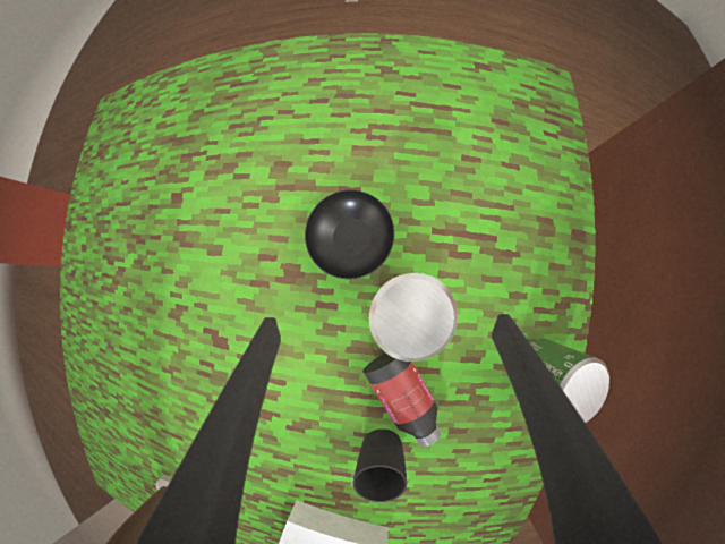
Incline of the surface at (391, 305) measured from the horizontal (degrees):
0 degrees
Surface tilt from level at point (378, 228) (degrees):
32 degrees
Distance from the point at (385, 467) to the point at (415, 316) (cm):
23.4cm
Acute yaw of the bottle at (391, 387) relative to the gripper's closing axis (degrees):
61 degrees
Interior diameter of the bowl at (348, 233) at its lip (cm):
9.5cm
